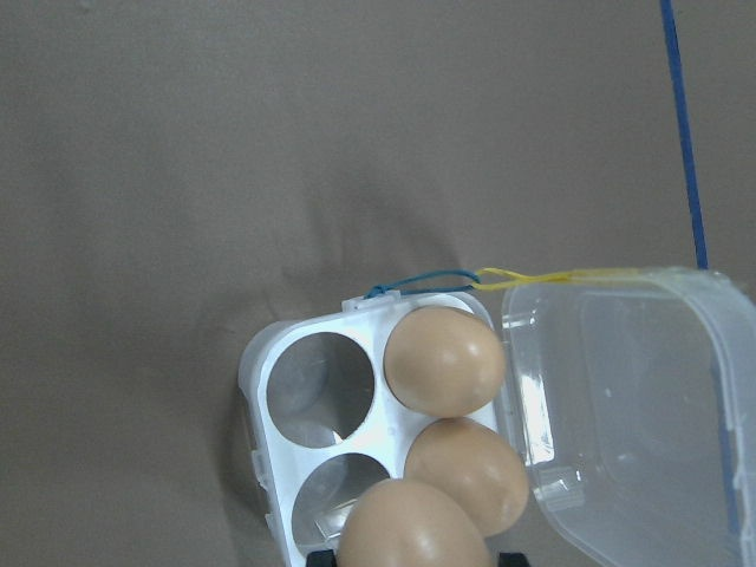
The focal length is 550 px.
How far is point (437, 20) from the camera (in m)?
0.262
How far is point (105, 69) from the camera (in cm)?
20.1
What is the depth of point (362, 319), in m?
0.213
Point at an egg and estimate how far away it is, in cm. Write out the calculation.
Pixel: (444, 357)
Endpoints: (384, 361), (503, 361)
Apparent span = 503 - 384 = 119 px
Actual span: about 4.6 cm
Distance = focal length * actual span / apparent span = 550 * 4.6 / 119 = 21.3 cm
